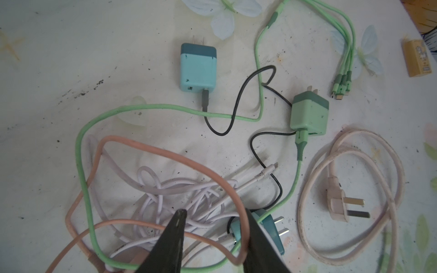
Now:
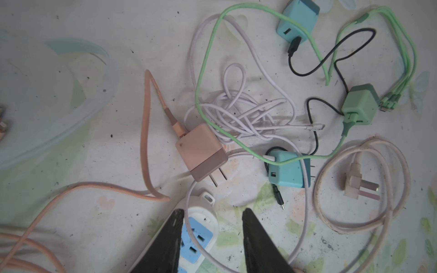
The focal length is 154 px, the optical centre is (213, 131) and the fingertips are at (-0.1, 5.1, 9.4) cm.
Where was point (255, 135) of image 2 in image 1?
[198, 228]
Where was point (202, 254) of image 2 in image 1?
out of view
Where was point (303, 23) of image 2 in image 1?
[202, 76]
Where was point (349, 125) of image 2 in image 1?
[302, 146]
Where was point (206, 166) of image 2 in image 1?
out of view
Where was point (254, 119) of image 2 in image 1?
[194, 206]
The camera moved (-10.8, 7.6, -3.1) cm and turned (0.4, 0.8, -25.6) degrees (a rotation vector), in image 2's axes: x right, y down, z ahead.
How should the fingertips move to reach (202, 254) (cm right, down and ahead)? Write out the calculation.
In image 1: out of view, so can't triangulate
Depth by eye ≈ 14.5 cm
Right of the camera ≈ -1.0 cm
Down from the camera ≈ 10.9 cm
From the fingertips = (right, down, depth) − fingertips = (-1.0, 10.9, 14.5) − (-0.1, 5.1, 9.4) = (-0.9, 5.8, 5.1) cm
Between the fingers? no
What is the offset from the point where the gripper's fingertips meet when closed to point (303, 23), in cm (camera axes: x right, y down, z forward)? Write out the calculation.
In image 1: (202, 76)
Lens distortion: small
Corrected for the turn = (202, 76) rotated by (-0.4, -0.8, 25.6) degrees = (224, 77)
Shift in x = 224 − 303 = -79 px
Pixels from centre = 224 − 213 = 11 px
Depth = (focal length × move right − pixels from centre × move ahead) / shift = (154 × (-10.8) − 11 × (-3.1)) / (-79) = (-1663.2 − (-34.1)) / (-79) = -1629.1 / (-79) = 20.6 cm
Right of the camera ≈ 12.2 cm
Down from the camera ≈ -13.5 cm
From the fingertips = (right, down, depth) − fingertips = (12.2, -13.5, 20.6) − (-0.1, 5.1, 9.4) = (12.3, -18.6, 11.2) cm
Between the fingers? no
